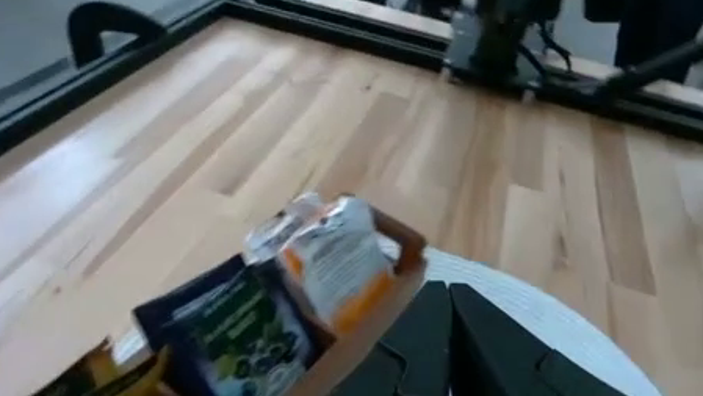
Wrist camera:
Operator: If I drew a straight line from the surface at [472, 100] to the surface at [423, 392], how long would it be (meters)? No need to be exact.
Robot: About 0.61 meters
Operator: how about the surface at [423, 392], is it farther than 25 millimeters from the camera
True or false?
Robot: True
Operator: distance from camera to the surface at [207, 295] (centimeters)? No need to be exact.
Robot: About 27 centimeters
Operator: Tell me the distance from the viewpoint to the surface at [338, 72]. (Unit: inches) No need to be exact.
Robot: About 26 inches
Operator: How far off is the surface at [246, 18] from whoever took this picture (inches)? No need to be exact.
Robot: About 30 inches
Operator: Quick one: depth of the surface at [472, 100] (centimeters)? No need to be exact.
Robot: About 64 centimeters
